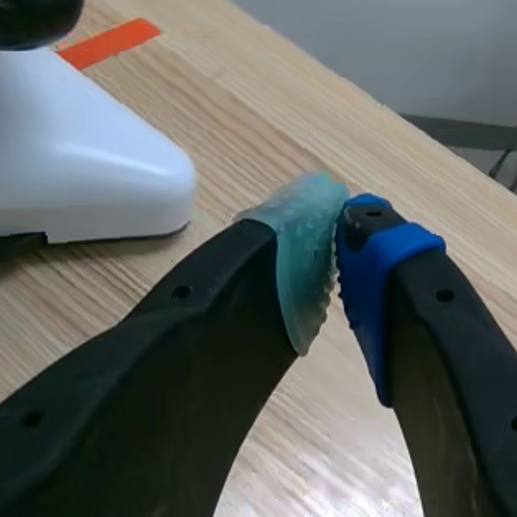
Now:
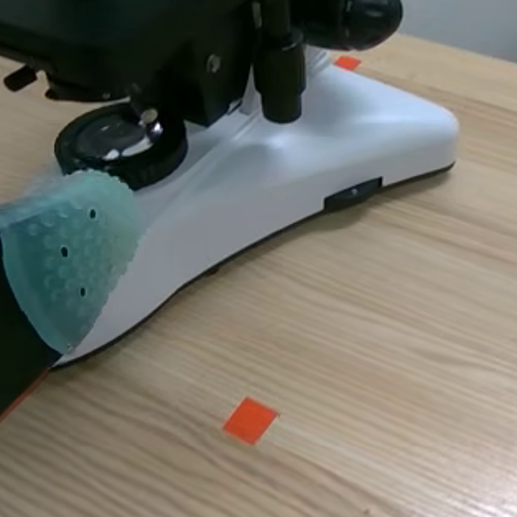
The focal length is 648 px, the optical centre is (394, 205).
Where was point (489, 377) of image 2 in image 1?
out of view
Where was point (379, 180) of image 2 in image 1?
[41, 235]
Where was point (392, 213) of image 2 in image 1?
[57, 282]
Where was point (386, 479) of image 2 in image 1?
out of view
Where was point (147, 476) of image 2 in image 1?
out of view
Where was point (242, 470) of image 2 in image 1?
out of view
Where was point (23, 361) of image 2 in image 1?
on the gripper
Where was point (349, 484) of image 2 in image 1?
out of view
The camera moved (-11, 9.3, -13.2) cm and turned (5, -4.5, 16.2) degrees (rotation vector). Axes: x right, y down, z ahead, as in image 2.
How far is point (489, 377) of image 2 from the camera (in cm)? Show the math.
Same point in image 1: out of view, so can't triangulate
Estimated depth ~ 33.4 cm
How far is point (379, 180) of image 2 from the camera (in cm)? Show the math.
Same point in image 1: (41, 235)
Lens distortion: small
Without the rotation = (41, 235) rotated by (-5, 4.5, -16.2) degrees = (129, 378)
Disparity in x = 129 - 379 = -250 px
Pixels from centre = 129 - 394 = -265 px
Depth = (focal length * move right - pixels from centre * move ahead) / disparity = (648 * (-11) - (-265) * (-13.2)) / (-250) = (-7128 - 3498) / (-250) = -10626 / (-250) = 42.5 cm
